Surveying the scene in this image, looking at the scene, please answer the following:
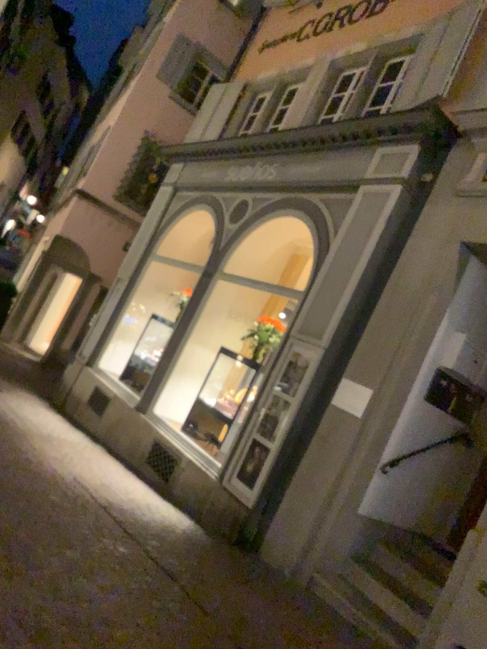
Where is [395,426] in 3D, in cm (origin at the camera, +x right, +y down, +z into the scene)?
(130, 92, 463)

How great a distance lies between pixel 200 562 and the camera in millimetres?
4062

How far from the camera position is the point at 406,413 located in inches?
185

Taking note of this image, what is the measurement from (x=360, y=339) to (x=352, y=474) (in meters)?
1.21

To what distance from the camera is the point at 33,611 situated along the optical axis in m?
2.44

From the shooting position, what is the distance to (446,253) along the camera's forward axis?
4.57 metres

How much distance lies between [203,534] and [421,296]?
113 inches

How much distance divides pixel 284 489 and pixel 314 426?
2.07 ft

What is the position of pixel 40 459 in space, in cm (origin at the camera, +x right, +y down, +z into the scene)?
(-183, 128, 495)

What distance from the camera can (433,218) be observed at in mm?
4809

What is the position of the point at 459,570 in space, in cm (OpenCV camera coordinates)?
(139, 163, 352)

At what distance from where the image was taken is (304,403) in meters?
4.96

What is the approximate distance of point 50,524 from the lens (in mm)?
3562

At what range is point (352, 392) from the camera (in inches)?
186

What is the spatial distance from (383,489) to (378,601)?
2.96 feet

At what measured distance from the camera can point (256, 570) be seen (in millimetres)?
4473
